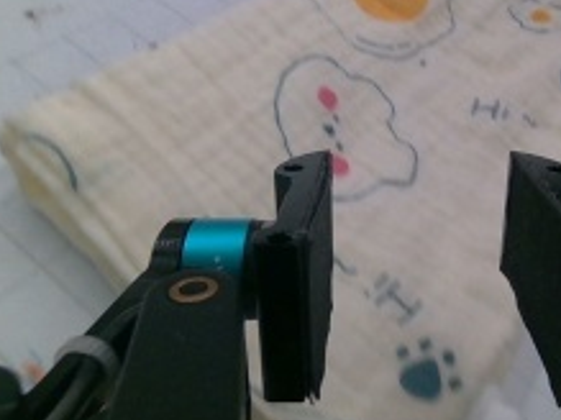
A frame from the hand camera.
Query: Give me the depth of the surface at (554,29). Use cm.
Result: roughly 24.3 cm
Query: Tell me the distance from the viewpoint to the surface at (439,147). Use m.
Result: roughly 0.193 m
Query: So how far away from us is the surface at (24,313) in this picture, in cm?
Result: roughly 15.0 cm
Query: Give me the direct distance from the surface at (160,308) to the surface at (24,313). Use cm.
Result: roughly 9.7 cm
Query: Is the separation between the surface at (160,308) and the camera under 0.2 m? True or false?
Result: true
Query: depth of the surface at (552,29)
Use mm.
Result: roughly 242 mm
